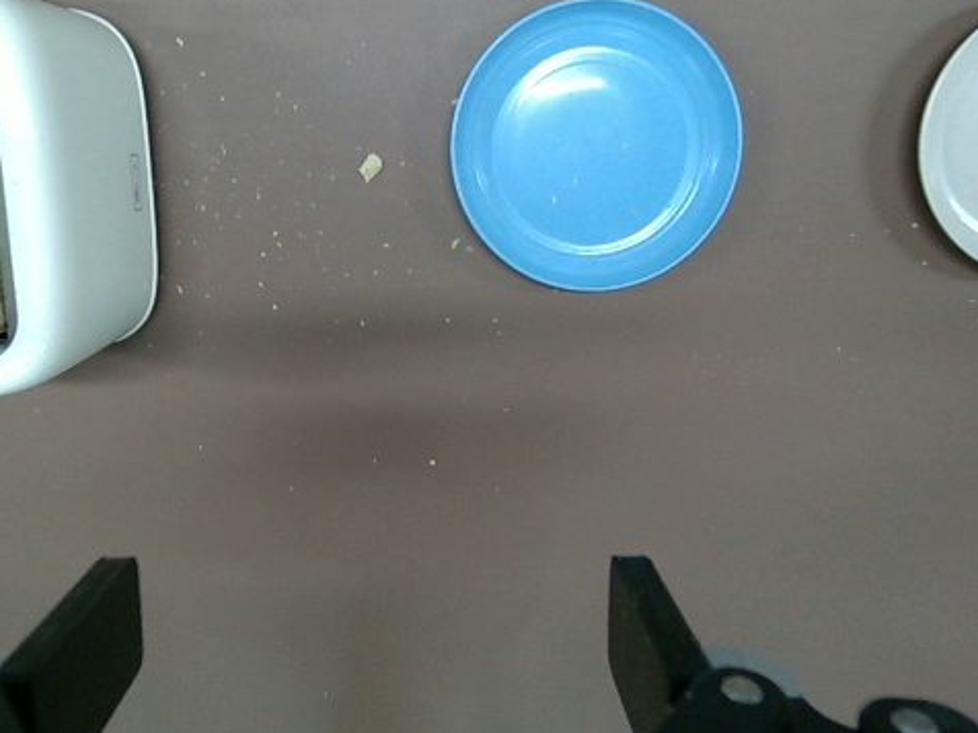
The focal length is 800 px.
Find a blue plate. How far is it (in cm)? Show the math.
Pixel: (596, 142)
Opposite edges: (450, 144), (742, 144)
Size in pixels = 742 - 450 = 292 px
Real size ≈ 19.8 cm
Distance = focal length × real size / size in pixels = 800 × 19.8 / 292 = 54.2 cm
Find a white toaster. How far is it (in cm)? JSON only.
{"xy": [72, 183], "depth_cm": 43.5}
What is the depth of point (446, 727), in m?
0.642
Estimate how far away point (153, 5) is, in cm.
54.7
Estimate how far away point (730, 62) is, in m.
0.552
